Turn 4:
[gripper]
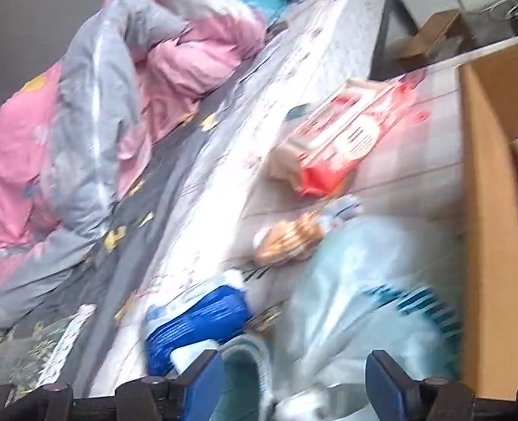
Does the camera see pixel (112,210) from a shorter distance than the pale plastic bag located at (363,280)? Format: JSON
{"result": false}
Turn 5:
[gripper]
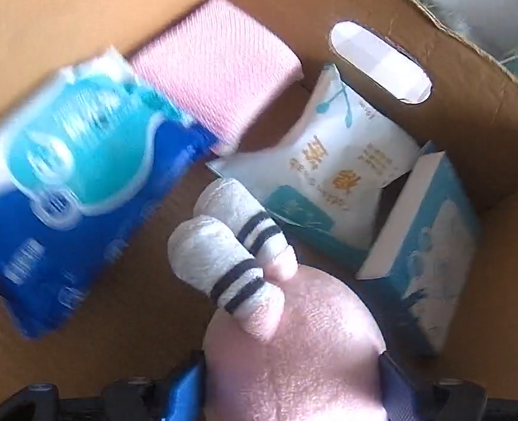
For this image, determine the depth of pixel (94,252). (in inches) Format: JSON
{"result_in": 7.4}
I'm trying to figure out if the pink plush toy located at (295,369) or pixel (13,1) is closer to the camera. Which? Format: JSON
{"result": "pink plush toy located at (295,369)"}
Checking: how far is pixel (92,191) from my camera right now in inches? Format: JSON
{"result_in": 7.7}
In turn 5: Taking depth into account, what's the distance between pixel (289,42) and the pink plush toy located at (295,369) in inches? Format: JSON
{"result_in": 10.0}
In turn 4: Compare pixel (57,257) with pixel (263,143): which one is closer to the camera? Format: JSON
{"result": "pixel (263,143)"}
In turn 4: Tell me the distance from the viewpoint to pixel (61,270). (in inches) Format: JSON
{"result_in": 41.3}
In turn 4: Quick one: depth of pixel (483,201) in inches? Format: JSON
{"result_in": 9.3}
